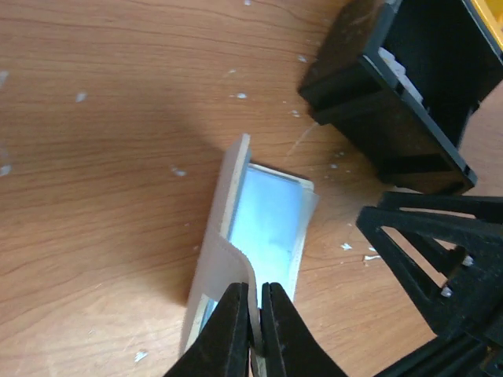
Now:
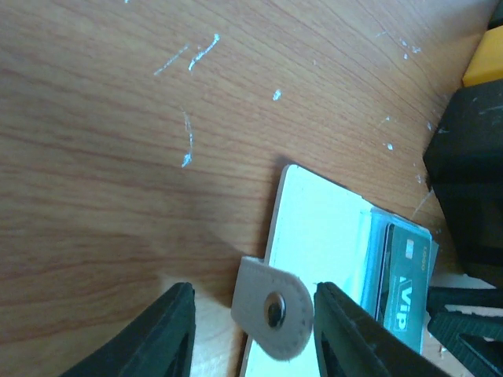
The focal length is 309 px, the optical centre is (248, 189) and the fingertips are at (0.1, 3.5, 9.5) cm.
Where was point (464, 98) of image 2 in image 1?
[342, 17]
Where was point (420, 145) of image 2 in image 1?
[290, 81]
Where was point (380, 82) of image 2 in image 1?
[213, 40]
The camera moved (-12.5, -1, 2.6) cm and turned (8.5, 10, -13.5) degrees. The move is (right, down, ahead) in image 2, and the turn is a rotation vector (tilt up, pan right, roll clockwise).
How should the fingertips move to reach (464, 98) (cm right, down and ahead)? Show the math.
Match in image 1: (342, 17)
Lens distortion: small
With the camera's turn undone = (342, 17) rotated by (-8.5, -10, 13.5) degrees = (310, 96)
Shift in x = 310 - 464 = -154 px
Pixels from centre = 310 - 248 = 62 px
Depth = (focal length * move right - pixels from centre * move ahead) / shift = (309 * (-12.5) - 62 * 2.6) / (-154) = (-3862.5 - 161.2) / (-154) = -4023.7 / (-154) = 26.1 cm
Right of the camera ~ 18.5 cm
Down from the camera ~ -7.8 cm
From the fingertips = (right, down, depth) - fingertips = (18.5, -7.8, 26.1) - (0.1, 3.5, 9.5) = (18.4, -11.3, 16.6) cm
Between the fingers? no
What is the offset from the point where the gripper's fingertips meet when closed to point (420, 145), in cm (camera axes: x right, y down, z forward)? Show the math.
Match in image 1: (290, 81)
Lens distortion: small
With the camera's turn undone = (290, 81) rotated by (-8.5, -10, 13.5) degrees = (253, 137)
Shift in x = 253 - 420 = -167 px
Pixels from centre = 253 - 248 = 5 px
Depth = (focal length * move right - pixels from centre * move ahead) / shift = (309 * (-12.5) - 5 * 2.6) / (-167) = (-3862.5 - 13) / (-167) = -3875.5 / (-167) = 23.2 cm
Right of the camera = (x - centre x) * depth / focal length = (420 - 248) * 23.2 / 309 = 12.9 cm
Down from the camera = (y - centre y) * depth / focal length = (145 - 189) * 23.2 / 309 = -3.3 cm
From the fingertips = (right, down, depth) - fingertips = (12.9, -3.3, 23.2) - (0.1, 3.5, 9.5) = (12.8, -6.8, 13.7) cm
Between the fingers? no
